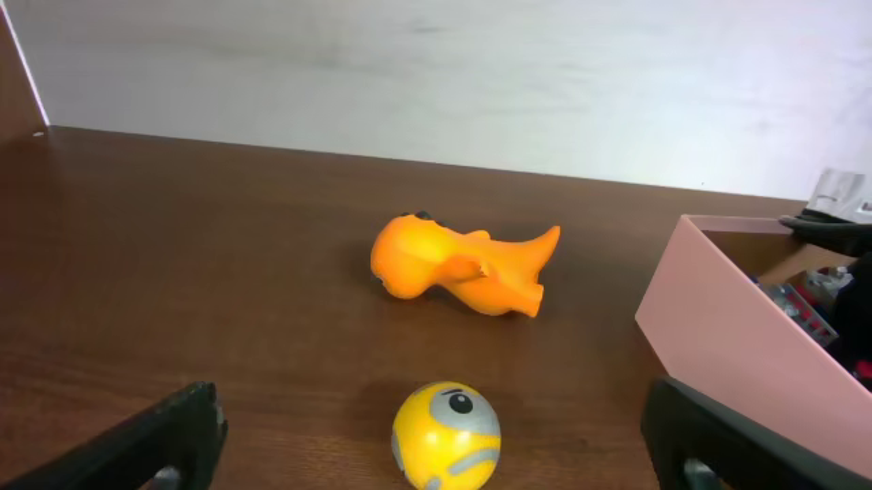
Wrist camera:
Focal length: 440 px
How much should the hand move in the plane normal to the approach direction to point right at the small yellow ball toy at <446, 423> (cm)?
Right: 0.5 centimetres, then down: 9.9 centimetres
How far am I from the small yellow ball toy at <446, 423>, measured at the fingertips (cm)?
12.9 centimetres
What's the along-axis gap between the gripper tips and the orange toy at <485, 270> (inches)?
8.4 inches
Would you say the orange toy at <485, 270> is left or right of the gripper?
Right
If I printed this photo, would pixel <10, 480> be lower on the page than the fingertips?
Yes
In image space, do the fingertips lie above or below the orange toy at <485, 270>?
Below
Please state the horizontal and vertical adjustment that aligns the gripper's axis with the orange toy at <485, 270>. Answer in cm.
Right: 3.5 centimetres, then down: 8.7 centimetres
